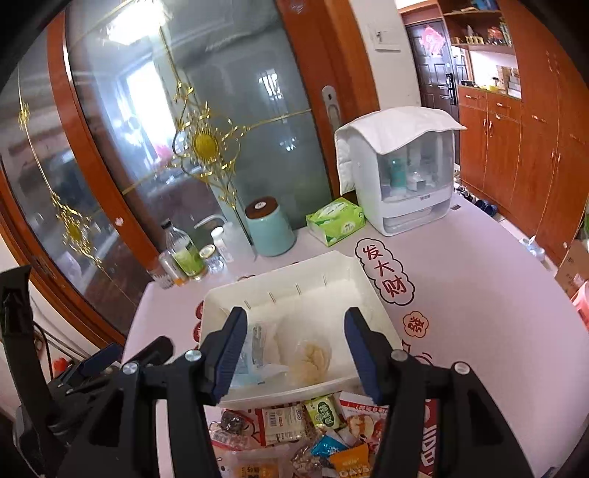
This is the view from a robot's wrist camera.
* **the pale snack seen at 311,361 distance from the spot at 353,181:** 470 mm
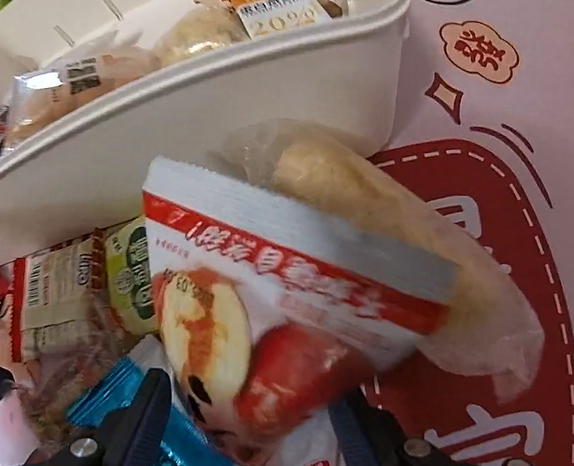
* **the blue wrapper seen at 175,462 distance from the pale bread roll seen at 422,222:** 118 mm
